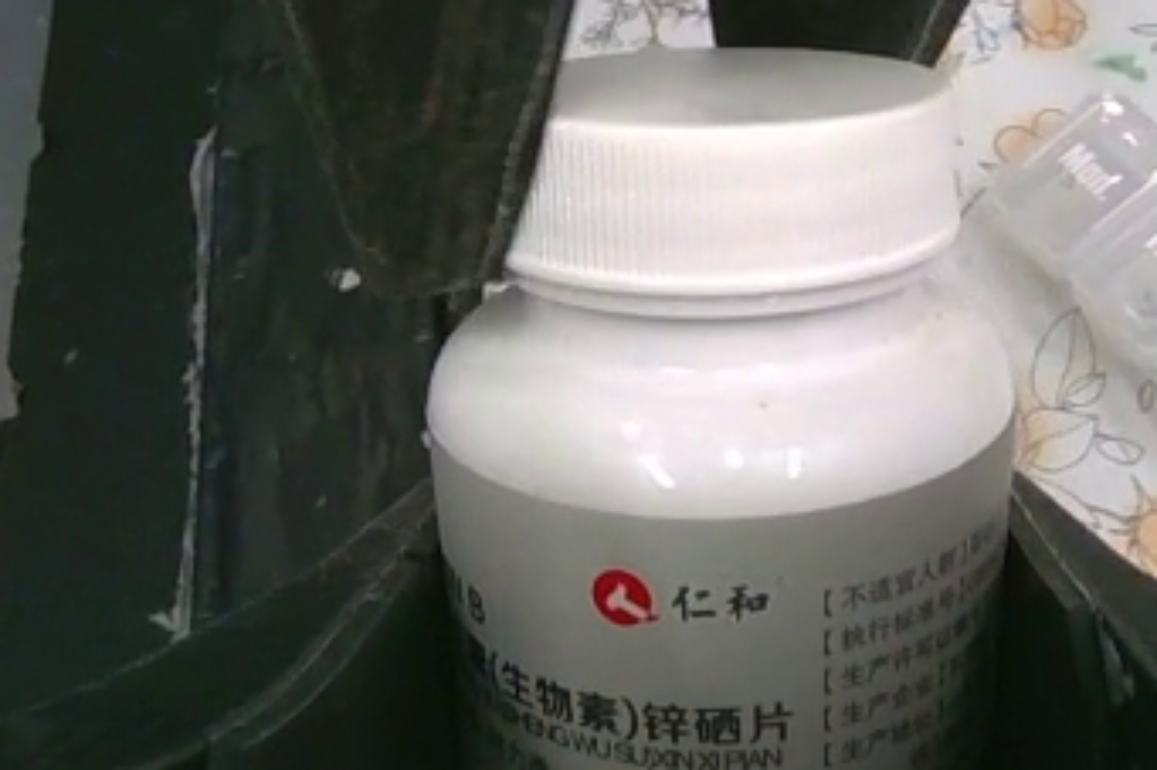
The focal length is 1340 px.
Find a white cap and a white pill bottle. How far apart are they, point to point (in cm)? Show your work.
White cap: at (697, 171), depth ≈ 9.2 cm
White pill bottle: at (721, 432), depth ≈ 9.5 cm
Gap in the image plane ≈ 1.8 cm
Depth gap = 9.5 − 9.2 = 0.3 cm
Straight-line distance = √(gap in the image plane² + depth gap²) = √(1.8² + 0.3²) = 1.8 cm
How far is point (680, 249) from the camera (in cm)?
9.4
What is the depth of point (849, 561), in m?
0.10
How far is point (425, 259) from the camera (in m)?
0.10
